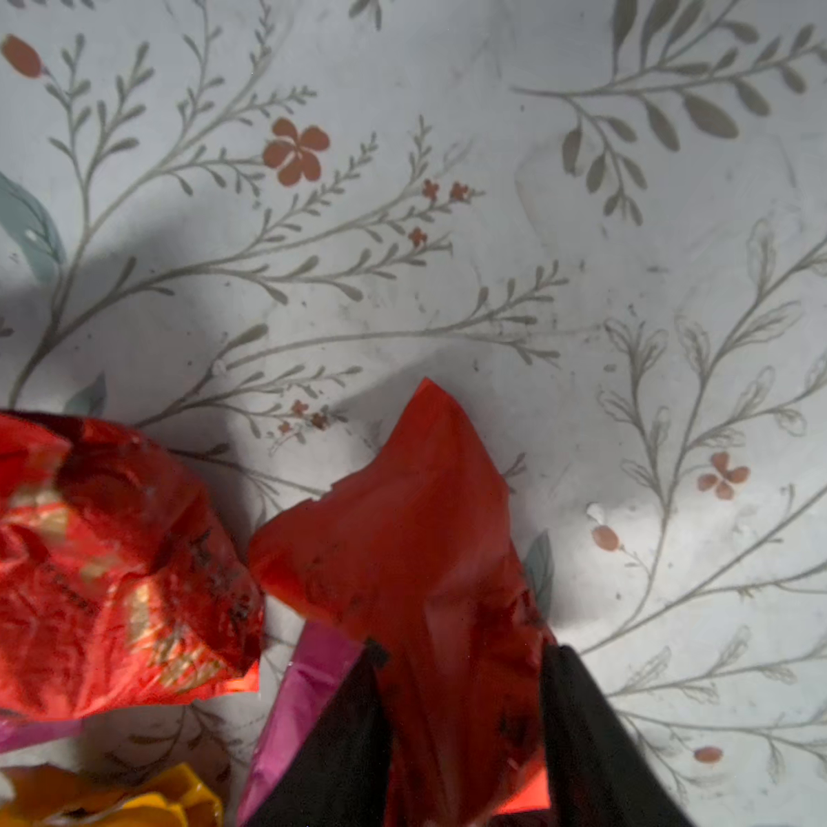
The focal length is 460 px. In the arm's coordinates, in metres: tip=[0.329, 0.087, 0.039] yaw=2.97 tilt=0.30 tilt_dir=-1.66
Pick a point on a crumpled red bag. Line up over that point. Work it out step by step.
Crumpled red bag: pixel (45, 558)
Spot straight below the gripper: (476, 671)
Error right in the image ~ -0.081 m
Error up in the image ~ 0.024 m
Image right, in the arm's axes = (cos(yaw), sin(yaw)) = (cos(2.97), sin(2.97)) = (-0.985, 0.171)
Image up, in the arm's axes = (-sin(yaw), cos(yaw)) = (-0.171, -0.985)
Move = error right * image right + error up * image up = -0.081 * (-0.985, 0.171) + 0.024 * (-0.171, -0.985) = (0.076, -0.037) m
Goal = tip + move = (0.329, 0.087) + (0.076, -0.037) = (0.405, 0.050) m
Length of the move = sqrt(0.076**2 + (-0.037)**2) = 0.085 m
Already lined up (within 0.02 m)? 0.085 >= 0.02, so no
